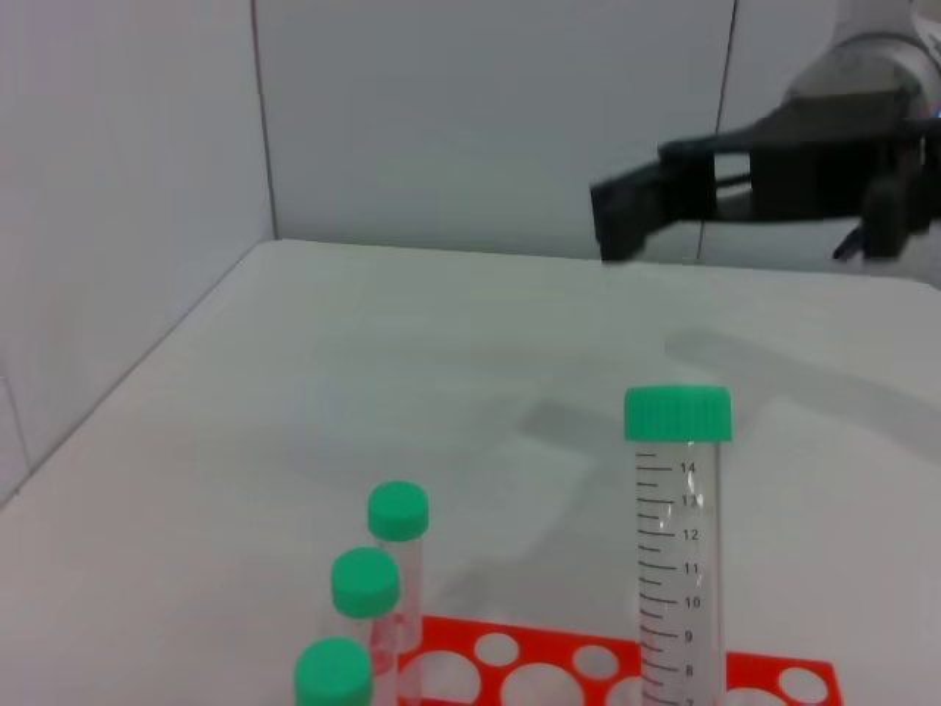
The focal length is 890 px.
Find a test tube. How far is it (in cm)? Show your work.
Position in the image: (363, 577)
Edge pixels: (340, 626), (394, 626)
Apparent size = 394 - 340 = 54 px
Physical size ≈ 1.7 cm
Distance from the camera = focal length × physical size / apparent size = 890 × 1.7 / 54 = 28.0 cm
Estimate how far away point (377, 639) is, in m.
0.277
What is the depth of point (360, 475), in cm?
51.0
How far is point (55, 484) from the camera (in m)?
0.499
